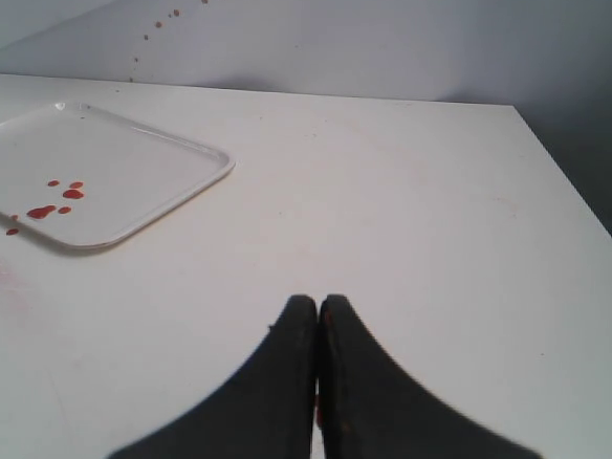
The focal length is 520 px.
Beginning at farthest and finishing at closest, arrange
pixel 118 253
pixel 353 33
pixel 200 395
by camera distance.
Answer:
1. pixel 353 33
2. pixel 118 253
3. pixel 200 395

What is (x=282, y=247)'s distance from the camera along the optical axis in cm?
42.8

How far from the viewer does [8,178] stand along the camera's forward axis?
0.49 metres

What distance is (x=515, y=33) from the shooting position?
2.142ft

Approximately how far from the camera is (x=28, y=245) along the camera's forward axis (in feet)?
1.35

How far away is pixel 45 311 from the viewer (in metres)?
0.35

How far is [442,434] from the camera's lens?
0.06m

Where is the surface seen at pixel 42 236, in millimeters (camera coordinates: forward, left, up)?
(421, 212, -5)

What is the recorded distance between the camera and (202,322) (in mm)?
356

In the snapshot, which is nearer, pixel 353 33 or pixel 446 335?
pixel 446 335

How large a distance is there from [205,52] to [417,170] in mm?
328

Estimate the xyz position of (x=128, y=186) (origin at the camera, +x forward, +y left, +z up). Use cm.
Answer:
(49.1, 16.8, 4.1)

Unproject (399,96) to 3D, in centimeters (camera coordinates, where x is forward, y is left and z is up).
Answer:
(71.5, -13.1, 18.5)

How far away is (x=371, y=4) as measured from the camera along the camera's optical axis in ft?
2.10

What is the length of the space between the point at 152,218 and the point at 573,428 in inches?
13.57

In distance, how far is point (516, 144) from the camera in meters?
0.62

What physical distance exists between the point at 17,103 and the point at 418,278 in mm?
526

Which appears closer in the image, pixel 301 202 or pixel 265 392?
pixel 265 392

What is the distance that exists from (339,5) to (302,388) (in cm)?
64.3

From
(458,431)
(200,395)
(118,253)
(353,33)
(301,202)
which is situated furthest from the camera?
(353,33)

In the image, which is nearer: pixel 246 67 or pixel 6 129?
pixel 6 129

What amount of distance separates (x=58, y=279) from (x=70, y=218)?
0.261 ft

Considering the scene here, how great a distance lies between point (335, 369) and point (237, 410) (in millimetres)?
20
